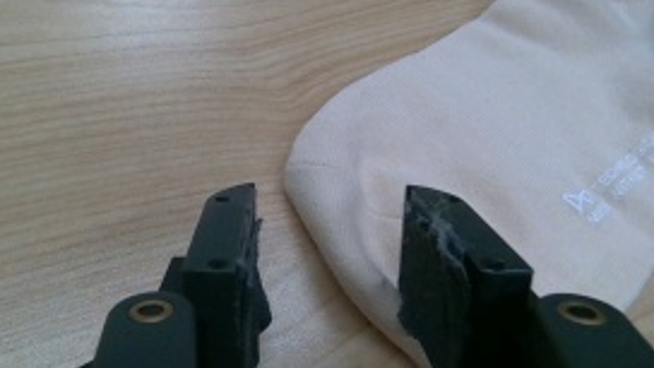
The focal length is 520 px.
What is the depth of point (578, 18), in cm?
17.1
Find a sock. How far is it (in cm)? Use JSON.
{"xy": [578, 114], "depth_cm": 15.3}
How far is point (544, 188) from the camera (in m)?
0.14
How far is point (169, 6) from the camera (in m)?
0.15
